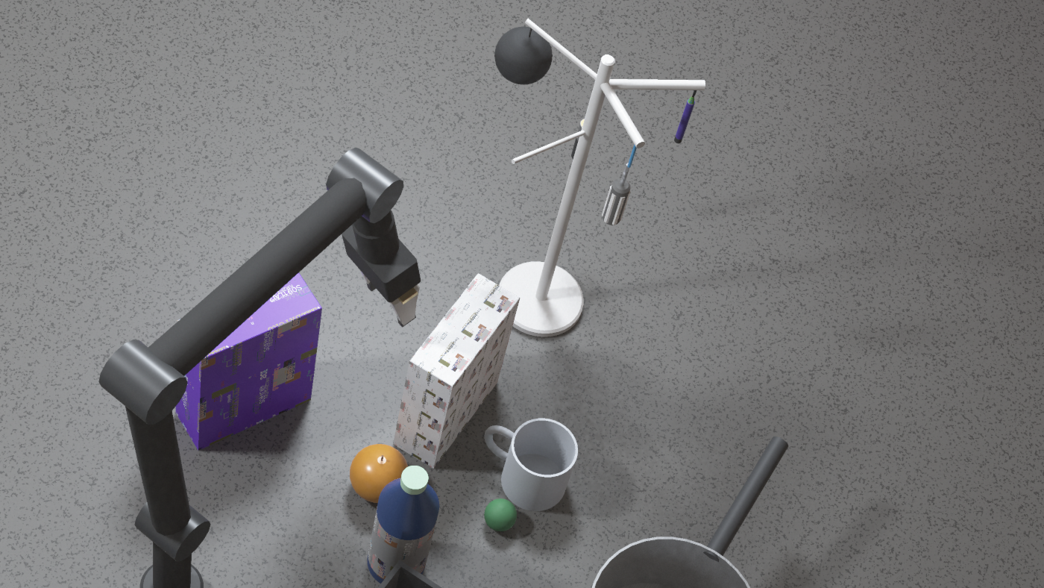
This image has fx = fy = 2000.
The distance between the lens and the pen at pixel (x=684, y=120) is 233 centimetres.
The box at pixel (x=255, y=368) is at a depth of 235 centimetres.
In this photo, of point (x=278, y=257) and point (x=378, y=460), the more distant one is point (x=378, y=460).
Between point (x=1007, y=230) and point (x=403, y=404), the lens is nearest to point (x=403, y=404).
